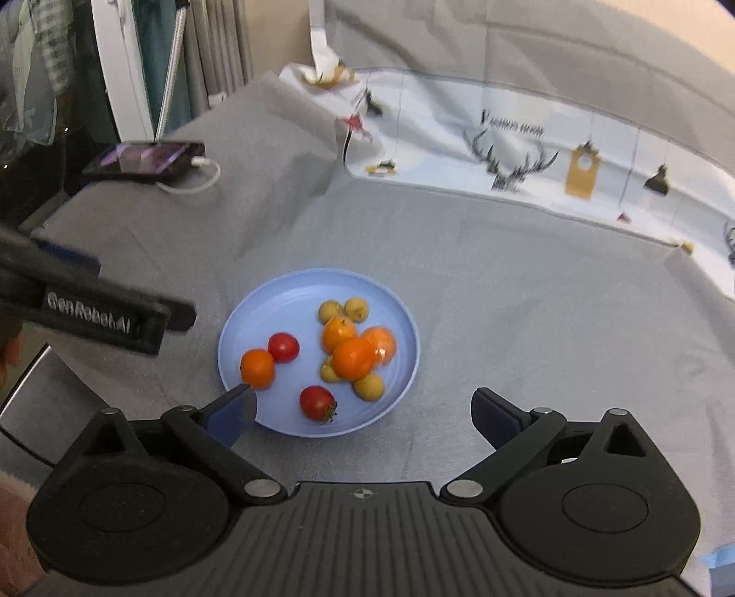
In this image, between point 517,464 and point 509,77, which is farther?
point 509,77

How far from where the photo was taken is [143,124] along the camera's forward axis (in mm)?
803

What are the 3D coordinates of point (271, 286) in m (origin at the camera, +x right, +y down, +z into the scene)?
(-0.105, -0.025, 0.379)

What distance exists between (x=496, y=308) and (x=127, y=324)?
15.13 inches

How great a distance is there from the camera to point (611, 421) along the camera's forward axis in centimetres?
7.4

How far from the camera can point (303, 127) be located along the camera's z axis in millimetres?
462

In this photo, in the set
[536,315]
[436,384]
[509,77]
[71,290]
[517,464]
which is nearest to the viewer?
[517,464]

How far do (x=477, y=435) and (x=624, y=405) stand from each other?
19.0 centimetres

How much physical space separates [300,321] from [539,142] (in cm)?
54.6

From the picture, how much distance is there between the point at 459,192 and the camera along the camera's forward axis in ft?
1.851

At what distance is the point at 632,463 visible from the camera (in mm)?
53

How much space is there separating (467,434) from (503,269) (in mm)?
244

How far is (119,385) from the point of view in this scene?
0.790 ft

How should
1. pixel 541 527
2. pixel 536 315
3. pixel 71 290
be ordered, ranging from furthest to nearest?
pixel 536 315, pixel 71 290, pixel 541 527

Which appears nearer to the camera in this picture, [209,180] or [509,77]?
[209,180]

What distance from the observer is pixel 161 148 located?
1.069ft

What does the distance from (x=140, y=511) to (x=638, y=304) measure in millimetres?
569

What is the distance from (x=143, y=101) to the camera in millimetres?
736

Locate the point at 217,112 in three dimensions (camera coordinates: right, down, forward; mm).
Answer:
(-203, -272, 390)

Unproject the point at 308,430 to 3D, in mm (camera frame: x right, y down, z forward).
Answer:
(-49, 106, 286)

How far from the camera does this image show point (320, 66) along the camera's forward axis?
0.460 m

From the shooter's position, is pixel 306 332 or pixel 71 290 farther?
pixel 306 332

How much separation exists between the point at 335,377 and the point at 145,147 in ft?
1.174
